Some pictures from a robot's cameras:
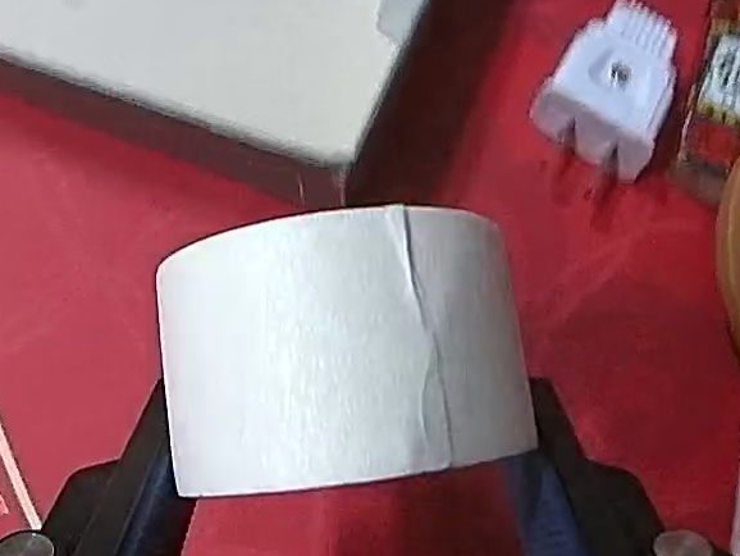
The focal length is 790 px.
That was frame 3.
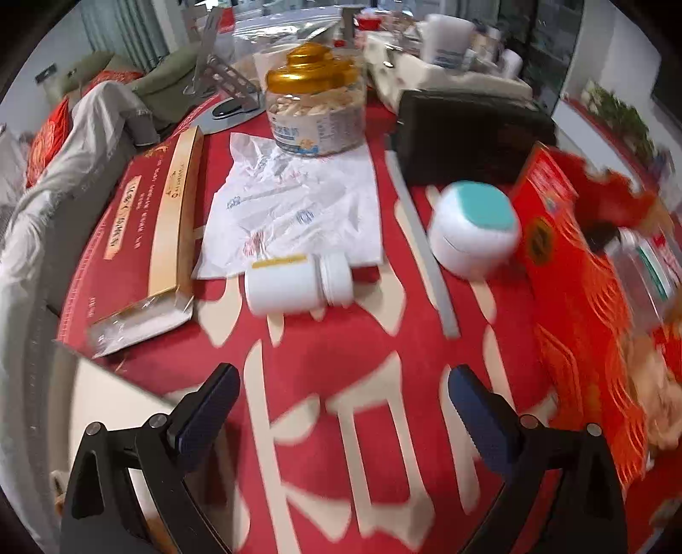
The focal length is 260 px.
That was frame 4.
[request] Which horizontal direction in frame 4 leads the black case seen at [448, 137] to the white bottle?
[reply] left
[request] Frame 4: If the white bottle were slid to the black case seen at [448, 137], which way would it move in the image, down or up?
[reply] up
